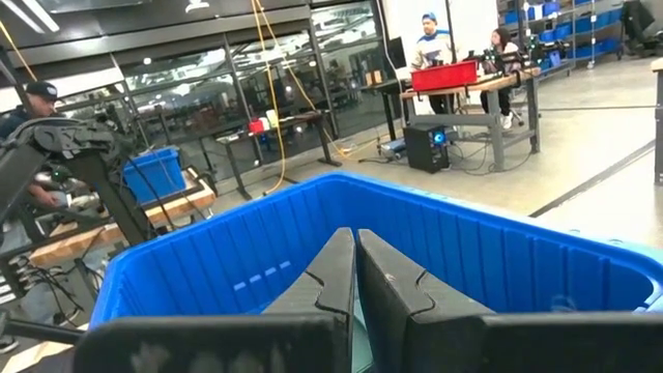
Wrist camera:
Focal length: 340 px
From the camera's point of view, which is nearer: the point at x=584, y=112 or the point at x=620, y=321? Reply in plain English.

Between the point at x=584, y=112 and the point at x=620, y=321, the one that comes first in depth is the point at x=620, y=321.

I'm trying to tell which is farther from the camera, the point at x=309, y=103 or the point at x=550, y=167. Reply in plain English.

Comparing the point at x=550, y=167 and the point at x=309, y=103, the more distant object is the point at x=309, y=103.

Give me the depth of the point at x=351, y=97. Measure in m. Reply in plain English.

The range from the camera to the point at x=351, y=97 is 5.50 metres.

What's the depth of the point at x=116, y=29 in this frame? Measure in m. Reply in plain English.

Relative to the camera, the point at x=116, y=29 sits at a depth of 4.17 metres.

